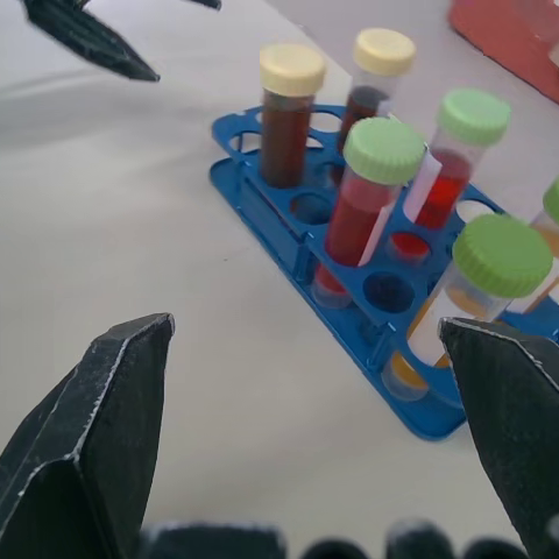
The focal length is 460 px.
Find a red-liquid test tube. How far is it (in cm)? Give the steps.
Pixel: (473, 117)
Endpoints: (431, 228), (483, 91)
Size in pixels = sqrt((483 - 431)^2 + (228 - 91)^2) = 147 px
True size ≈ 7.6 cm
Depth = focal length * true size / size in pixels = 460 * 7.6 / 147 = 23.8 cm
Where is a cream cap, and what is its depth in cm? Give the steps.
Pixel: (292, 69)
Endpoints: (260, 70), (325, 70)
Size in pixels = 325 - 260 = 65 px
True size ≈ 3.3 cm
Depth = focal length * true size / size in pixels = 460 * 3.3 / 65 = 23.4 cm
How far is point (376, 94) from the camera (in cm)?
26.0
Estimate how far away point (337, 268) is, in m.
0.244
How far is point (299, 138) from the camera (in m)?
0.259
